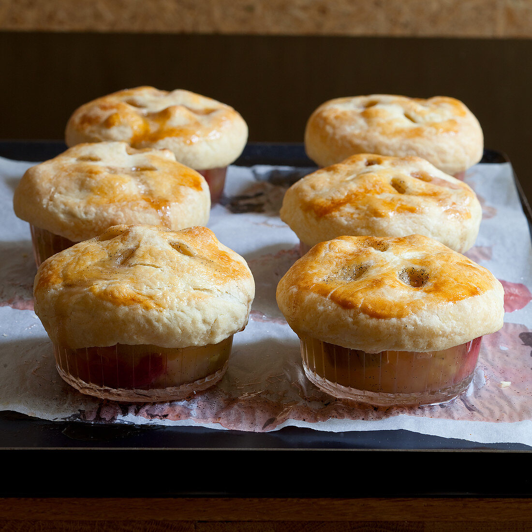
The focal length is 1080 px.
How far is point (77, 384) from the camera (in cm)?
56.6
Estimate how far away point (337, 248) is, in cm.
60.3
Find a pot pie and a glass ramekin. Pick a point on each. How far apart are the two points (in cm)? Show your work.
Pot pie: pixel (390, 317), depth ~ 53.3 cm
Glass ramekin: pixel (389, 373), depth ~ 55.0 cm
Difference across the image ~ 2.9 cm
Depth difference = 55.0 - 53.3 = 1.7 cm
Total distance = sqrt(difference across the image**2 + depth difference**2) = sqrt(2.9**2 + 1.7**2) = 3.4 cm
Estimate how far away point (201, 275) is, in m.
0.567
